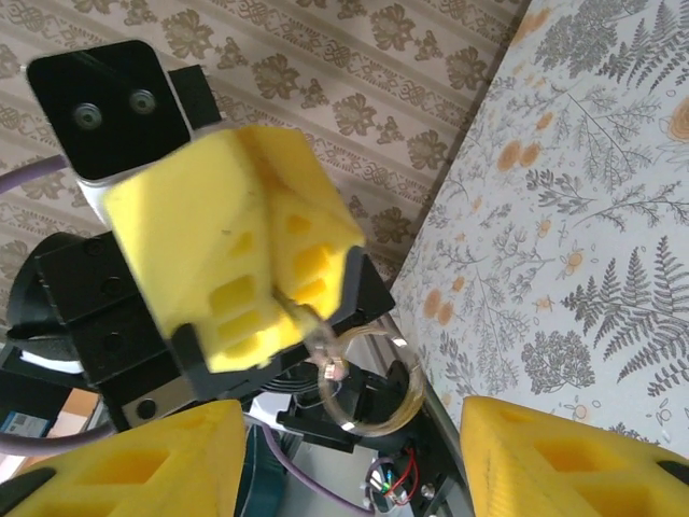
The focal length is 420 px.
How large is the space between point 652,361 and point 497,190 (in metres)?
0.279

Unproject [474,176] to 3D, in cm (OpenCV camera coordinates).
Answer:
(17.0, -11.0, 56.3)

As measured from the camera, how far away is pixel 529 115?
0.489 m

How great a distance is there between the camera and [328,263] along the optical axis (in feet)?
0.327

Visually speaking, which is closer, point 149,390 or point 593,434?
point 593,434

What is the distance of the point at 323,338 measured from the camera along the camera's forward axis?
0.367 feet

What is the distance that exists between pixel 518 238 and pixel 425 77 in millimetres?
373

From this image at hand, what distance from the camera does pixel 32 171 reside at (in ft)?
0.597

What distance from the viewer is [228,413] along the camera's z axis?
82 millimetres

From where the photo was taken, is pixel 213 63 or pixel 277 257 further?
pixel 213 63

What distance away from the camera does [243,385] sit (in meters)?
0.118

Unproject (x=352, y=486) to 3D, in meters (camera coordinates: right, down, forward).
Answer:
(0.007, 0.312, 0.572)

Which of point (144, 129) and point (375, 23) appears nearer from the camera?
point (144, 129)

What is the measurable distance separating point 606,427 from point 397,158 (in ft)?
1.725

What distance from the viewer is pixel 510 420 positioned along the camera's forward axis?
77mm

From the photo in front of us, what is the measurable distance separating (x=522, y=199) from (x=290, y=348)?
1.271 ft

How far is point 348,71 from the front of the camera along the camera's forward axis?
656mm
